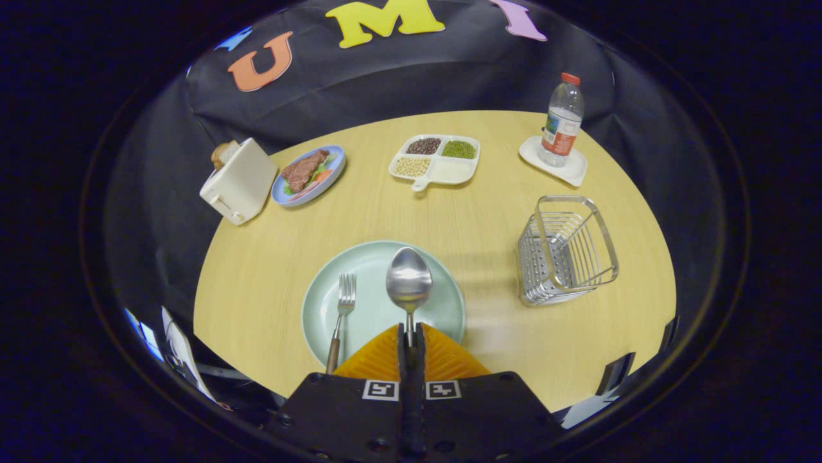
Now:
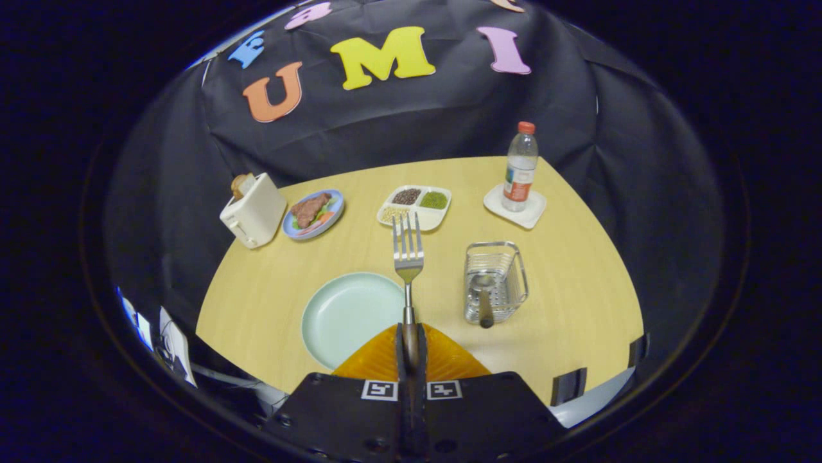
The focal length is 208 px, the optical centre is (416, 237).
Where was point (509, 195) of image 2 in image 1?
[551, 147]
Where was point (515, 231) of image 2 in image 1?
[558, 189]
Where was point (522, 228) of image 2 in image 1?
[568, 186]
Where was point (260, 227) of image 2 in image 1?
[246, 198]
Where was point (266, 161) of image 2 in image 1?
[254, 128]
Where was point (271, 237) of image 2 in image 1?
[260, 208]
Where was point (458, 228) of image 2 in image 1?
[495, 182]
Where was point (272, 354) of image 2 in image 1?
[272, 355]
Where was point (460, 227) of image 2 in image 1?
[497, 182]
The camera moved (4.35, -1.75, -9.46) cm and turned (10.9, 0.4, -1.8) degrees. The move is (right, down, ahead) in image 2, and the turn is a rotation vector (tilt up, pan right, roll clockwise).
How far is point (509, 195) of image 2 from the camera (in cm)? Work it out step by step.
Same point in image 1: (551, 147)
Lens distortion: too large to triangulate
Estimated depth ≈ 41.5 cm
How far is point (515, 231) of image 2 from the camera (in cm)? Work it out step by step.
Same point in image 1: (558, 189)
Lens distortion: too large to triangulate
Estimated depth ≈ 40.3 cm
